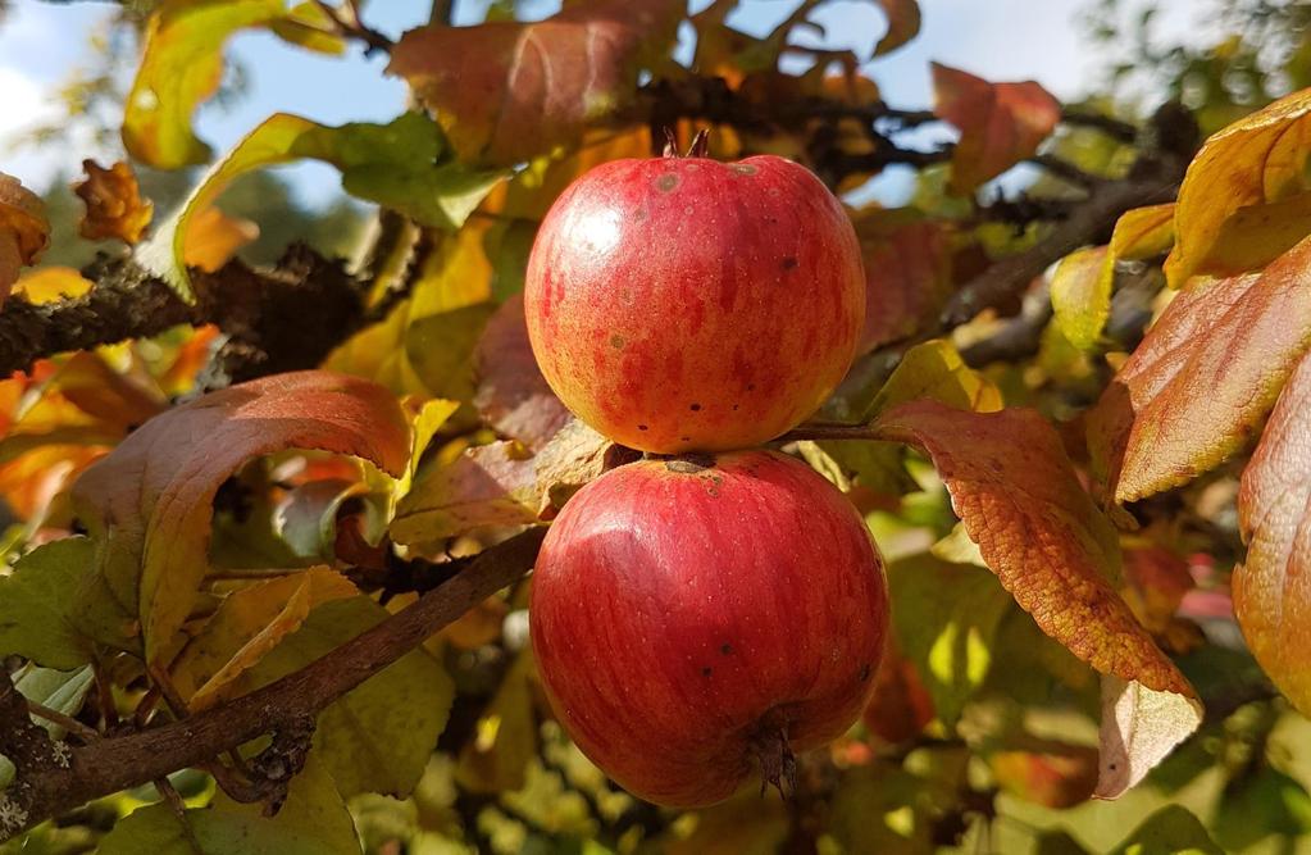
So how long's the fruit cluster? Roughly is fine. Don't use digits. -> five inches
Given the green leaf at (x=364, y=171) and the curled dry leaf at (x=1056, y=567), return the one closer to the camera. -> the curled dry leaf
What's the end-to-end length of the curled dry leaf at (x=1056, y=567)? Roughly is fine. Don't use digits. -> three inches
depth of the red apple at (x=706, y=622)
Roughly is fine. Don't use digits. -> eleven inches
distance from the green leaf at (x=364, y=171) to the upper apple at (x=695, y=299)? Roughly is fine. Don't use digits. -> five inches
